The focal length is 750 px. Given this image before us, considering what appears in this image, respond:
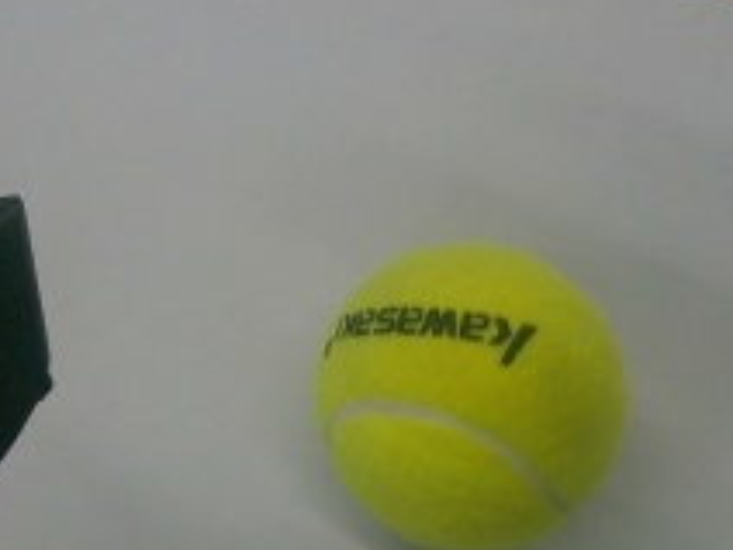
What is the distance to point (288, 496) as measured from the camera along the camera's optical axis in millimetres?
201

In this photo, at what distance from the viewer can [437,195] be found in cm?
22.9

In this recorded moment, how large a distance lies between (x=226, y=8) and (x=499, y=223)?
0.14m

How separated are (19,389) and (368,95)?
0.616 feet

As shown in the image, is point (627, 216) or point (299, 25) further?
point (299, 25)

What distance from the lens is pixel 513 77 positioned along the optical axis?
0.789 feet

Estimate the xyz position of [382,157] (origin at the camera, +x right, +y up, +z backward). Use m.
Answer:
(0.005, 0.037, -0.238)

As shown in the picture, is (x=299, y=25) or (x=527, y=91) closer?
(x=527, y=91)

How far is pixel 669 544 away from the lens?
7.07 inches

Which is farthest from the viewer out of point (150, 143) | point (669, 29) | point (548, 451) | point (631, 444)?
point (150, 143)

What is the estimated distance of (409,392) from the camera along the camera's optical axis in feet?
0.46

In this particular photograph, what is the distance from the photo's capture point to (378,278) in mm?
160

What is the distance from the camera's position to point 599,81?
0.767ft

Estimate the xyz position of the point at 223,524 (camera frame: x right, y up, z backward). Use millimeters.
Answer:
(-38, -65, -201)

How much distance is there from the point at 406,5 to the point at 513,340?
0.532 feet

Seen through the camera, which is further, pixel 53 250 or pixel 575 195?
pixel 53 250

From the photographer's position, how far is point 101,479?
21.2 cm

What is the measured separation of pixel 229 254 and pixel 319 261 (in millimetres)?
29

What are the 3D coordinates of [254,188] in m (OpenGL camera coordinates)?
(-0.036, 0.028, -0.242)

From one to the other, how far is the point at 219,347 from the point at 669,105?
0.15 meters

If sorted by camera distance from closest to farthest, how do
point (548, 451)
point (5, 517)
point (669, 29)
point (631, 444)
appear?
point (548, 451) < point (631, 444) < point (5, 517) < point (669, 29)

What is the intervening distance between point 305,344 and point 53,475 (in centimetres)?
8.1

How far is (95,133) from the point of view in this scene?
0.865 feet
